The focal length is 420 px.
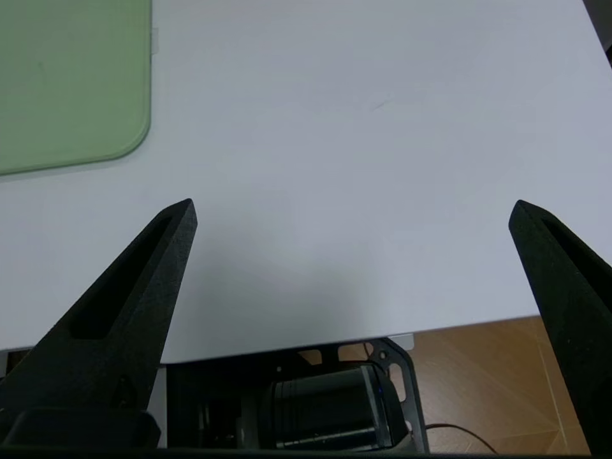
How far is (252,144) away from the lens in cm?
34.9

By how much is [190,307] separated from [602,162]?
34.0 centimetres

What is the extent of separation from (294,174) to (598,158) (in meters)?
0.243

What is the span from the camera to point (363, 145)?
1.119ft

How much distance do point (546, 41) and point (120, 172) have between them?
0.388 metres

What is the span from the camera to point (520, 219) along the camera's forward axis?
11.3cm

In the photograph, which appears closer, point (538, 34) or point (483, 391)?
point (538, 34)

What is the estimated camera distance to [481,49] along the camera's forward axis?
14.28 inches

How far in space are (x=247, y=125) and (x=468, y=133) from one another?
18.6 cm

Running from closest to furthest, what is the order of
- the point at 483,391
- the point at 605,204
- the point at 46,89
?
the point at 605,204 → the point at 46,89 → the point at 483,391

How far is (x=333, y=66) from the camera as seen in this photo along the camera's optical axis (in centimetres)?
36.8

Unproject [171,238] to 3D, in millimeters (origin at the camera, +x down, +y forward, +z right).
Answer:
(2, 102, -33)

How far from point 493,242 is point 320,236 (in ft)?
0.429

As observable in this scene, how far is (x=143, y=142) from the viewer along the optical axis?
1.171 ft

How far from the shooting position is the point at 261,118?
1.169 feet

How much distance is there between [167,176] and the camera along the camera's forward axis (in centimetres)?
34.5

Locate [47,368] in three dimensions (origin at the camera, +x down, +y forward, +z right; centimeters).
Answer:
(2.3, 6.8, -4.2)

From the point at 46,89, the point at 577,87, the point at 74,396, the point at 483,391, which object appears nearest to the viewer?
the point at 74,396

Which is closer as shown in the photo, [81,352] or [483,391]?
[81,352]

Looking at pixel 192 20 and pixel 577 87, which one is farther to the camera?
pixel 192 20

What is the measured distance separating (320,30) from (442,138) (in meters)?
0.153

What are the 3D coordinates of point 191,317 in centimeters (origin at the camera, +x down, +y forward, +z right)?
(6.5, 30.8, -8.5)

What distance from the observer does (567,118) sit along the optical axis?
0.335 meters
